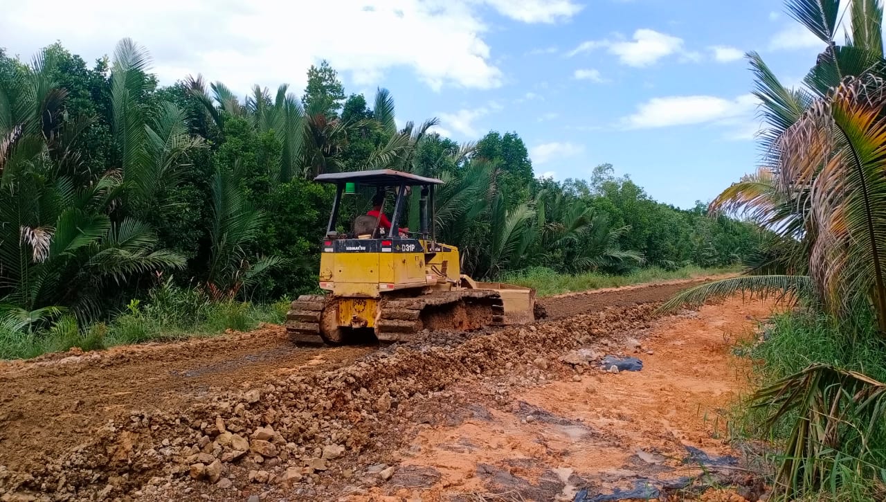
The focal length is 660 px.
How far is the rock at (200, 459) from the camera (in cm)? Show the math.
Edges: (184, 459), (215, 458)
Physical size ≈ 22.2 cm
Apparent size = √((215 - 184)² + (459 - 458)²) = 31 px
Depth = focal length × physical size / apparent size = 660 × 22.2 / 31 = 472.6 cm
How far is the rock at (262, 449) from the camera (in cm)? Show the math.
Edges: (250, 443), (277, 453)
Physical size ≈ 22.3 cm
Apparent size = √((277 - 250)² + (453 - 443)²) = 29 px
Depth = focal length × physical size / apparent size = 660 × 22.3 / 29 = 507.5 cm
